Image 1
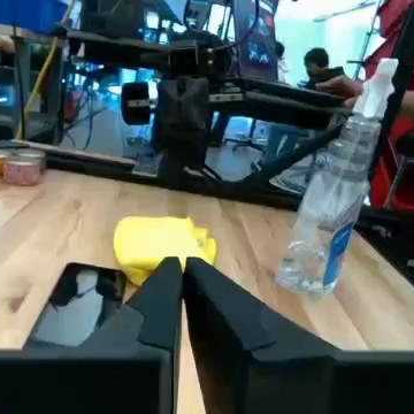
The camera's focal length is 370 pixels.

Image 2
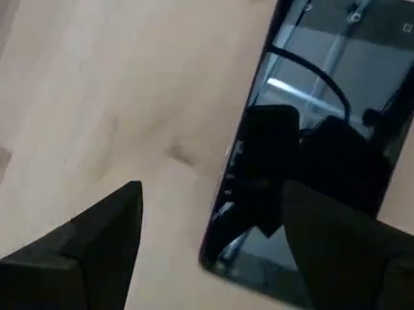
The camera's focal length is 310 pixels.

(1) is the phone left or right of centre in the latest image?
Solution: right
